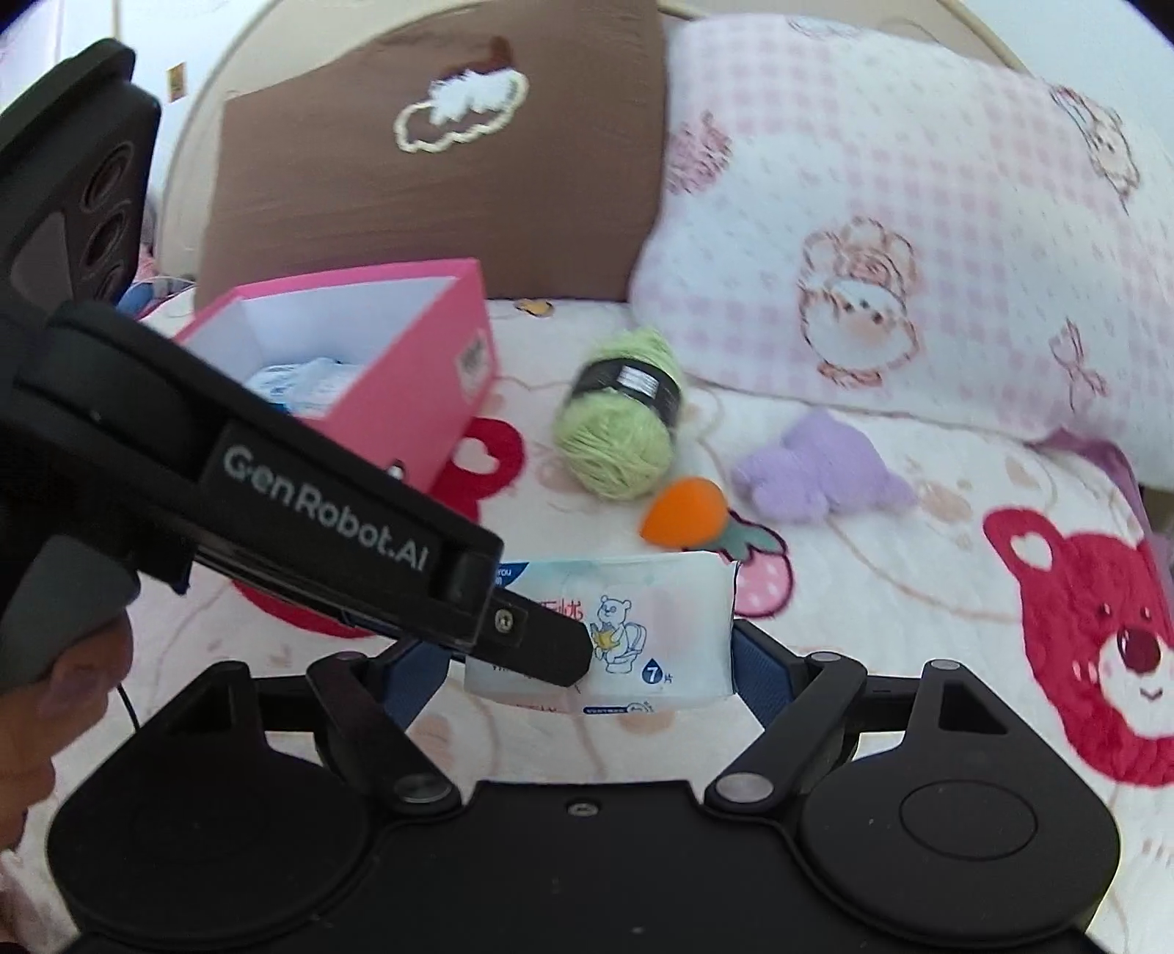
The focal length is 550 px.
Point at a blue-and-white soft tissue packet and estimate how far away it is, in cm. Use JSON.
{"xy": [658, 614], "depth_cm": 13.8}
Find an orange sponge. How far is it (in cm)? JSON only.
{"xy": [690, 511], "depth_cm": 30.7}
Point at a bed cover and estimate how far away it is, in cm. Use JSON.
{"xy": [890, 591], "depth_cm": 28.0}
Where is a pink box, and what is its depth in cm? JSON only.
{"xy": [413, 323], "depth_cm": 31.2}
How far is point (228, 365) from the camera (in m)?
0.46
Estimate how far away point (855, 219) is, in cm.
35.2
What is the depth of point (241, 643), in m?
0.28
